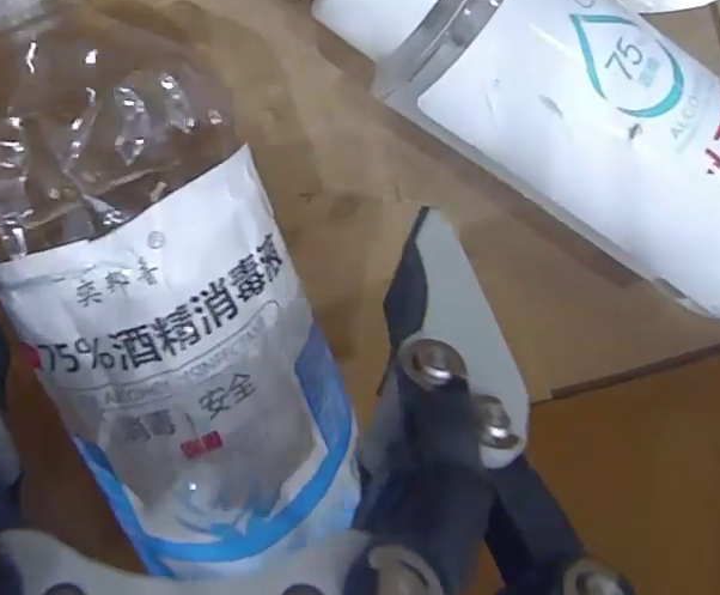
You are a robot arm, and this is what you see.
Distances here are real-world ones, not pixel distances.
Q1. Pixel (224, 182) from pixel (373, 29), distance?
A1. 0.054 m

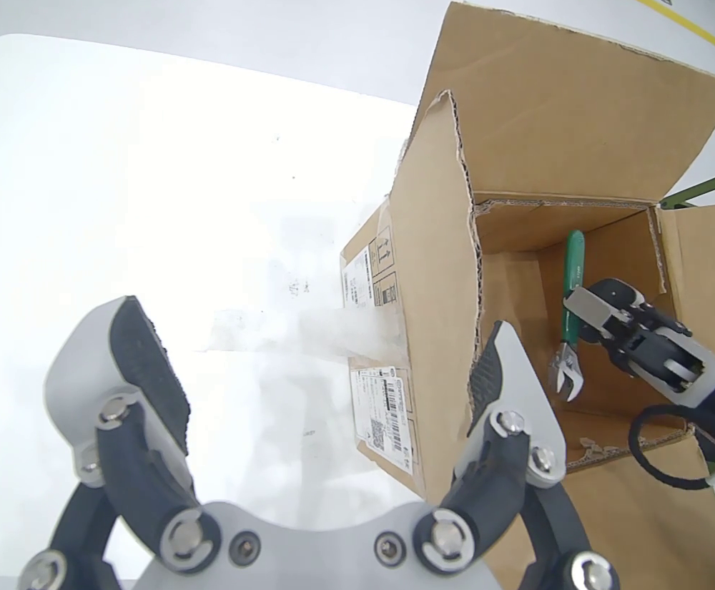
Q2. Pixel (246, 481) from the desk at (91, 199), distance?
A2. 0.350 m

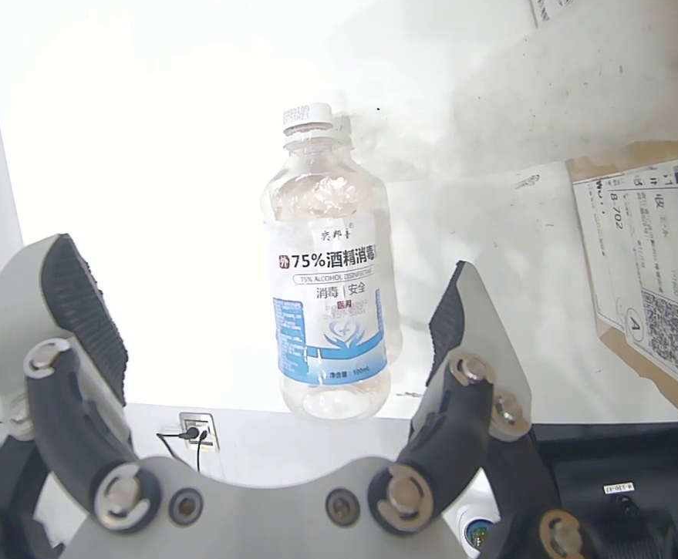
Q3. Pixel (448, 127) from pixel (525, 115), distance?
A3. 0.040 m

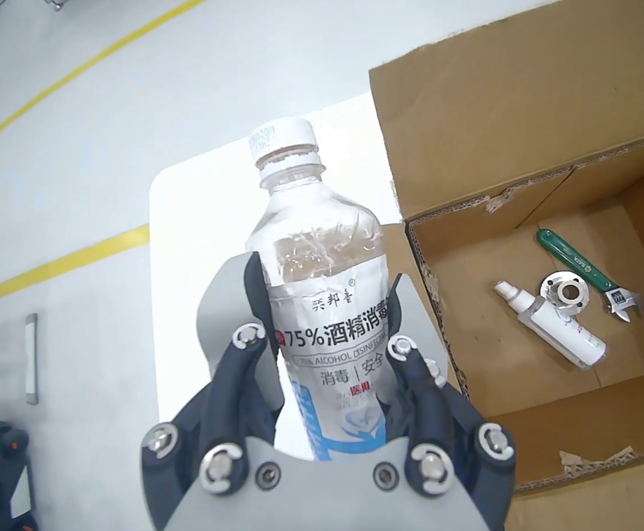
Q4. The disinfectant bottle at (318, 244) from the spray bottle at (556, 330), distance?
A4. 0.342 m

